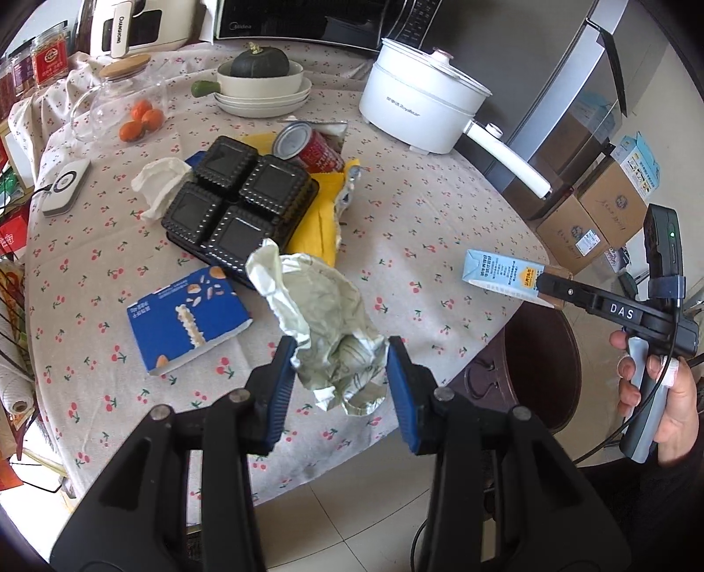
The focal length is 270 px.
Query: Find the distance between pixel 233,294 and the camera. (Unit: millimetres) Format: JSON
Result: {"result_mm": 198}
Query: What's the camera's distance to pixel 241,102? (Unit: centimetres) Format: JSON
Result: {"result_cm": 33.4}
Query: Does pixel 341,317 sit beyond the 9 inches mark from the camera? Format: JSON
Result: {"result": false}
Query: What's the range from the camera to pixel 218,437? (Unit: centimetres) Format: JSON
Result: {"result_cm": 5.7}
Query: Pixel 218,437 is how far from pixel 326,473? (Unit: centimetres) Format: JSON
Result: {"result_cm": 48.5}
